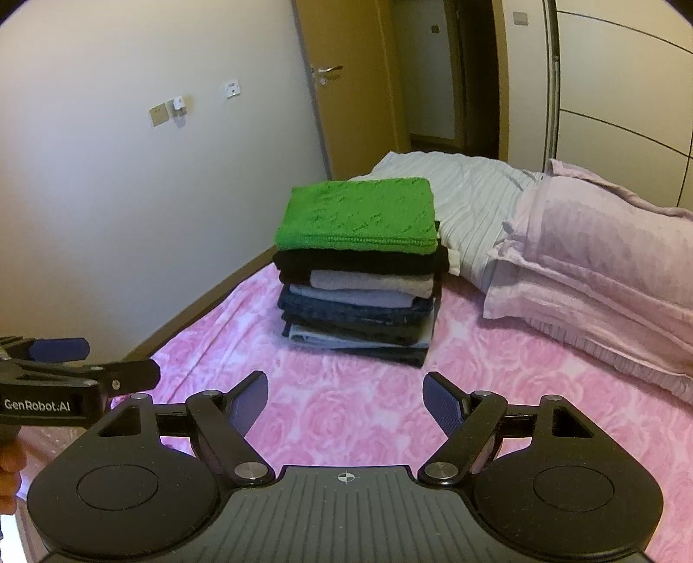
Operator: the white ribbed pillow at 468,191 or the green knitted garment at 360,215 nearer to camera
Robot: green knitted garment
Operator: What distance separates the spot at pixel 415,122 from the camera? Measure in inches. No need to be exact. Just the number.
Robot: 109
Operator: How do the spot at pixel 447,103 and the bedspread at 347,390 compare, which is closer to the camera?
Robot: bedspread at 347,390
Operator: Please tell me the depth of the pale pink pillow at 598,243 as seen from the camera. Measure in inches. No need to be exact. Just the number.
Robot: 18
